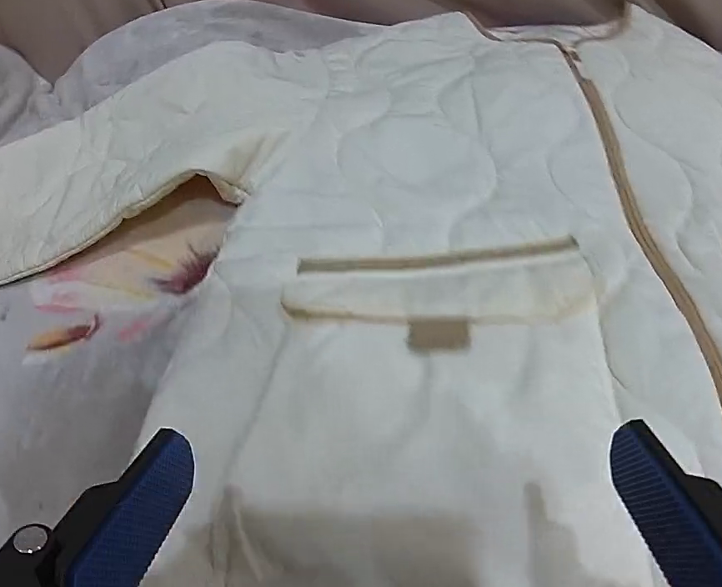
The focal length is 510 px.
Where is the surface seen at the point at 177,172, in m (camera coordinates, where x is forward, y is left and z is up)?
(0.299, 0.114, 0.074)

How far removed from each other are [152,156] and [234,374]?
189 millimetres

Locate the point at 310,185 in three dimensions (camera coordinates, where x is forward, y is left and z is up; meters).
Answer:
(0.317, 0.032, 0.067)

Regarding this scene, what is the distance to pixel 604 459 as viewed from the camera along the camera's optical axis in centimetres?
17.2

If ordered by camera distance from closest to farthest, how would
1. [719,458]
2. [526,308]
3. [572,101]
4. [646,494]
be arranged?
[646,494], [719,458], [526,308], [572,101]

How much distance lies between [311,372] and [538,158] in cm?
21.7

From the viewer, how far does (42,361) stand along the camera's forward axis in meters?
0.270

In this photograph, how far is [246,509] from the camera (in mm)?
172

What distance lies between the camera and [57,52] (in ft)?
1.772

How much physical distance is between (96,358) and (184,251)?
0.097 metres

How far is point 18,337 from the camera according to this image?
286 millimetres

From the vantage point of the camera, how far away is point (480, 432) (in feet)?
0.614

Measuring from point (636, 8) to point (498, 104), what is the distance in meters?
0.252

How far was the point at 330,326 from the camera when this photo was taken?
0.789 ft

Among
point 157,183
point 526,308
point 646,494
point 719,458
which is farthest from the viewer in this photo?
point 157,183

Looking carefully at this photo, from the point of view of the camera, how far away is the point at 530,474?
171mm

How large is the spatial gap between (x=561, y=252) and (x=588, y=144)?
11.8cm

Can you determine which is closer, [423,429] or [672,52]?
[423,429]

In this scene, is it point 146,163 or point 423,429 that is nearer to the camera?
point 423,429

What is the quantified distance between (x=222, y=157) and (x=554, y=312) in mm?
217

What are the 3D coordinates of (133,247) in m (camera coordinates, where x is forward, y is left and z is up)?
(0.339, 0.161, 0.032)

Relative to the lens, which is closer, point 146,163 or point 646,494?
point 646,494

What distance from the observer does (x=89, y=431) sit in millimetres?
233
